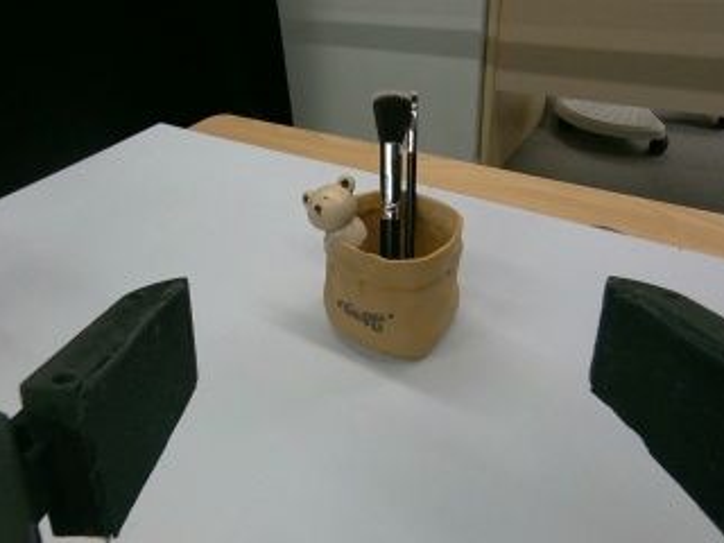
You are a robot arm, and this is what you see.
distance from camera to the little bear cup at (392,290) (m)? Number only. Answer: 0.261
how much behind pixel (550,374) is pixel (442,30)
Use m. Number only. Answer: 1.134
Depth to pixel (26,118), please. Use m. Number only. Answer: 1.188
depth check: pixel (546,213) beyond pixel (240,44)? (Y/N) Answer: N
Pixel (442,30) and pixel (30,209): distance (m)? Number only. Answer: 1.255
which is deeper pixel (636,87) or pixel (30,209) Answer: pixel (636,87)
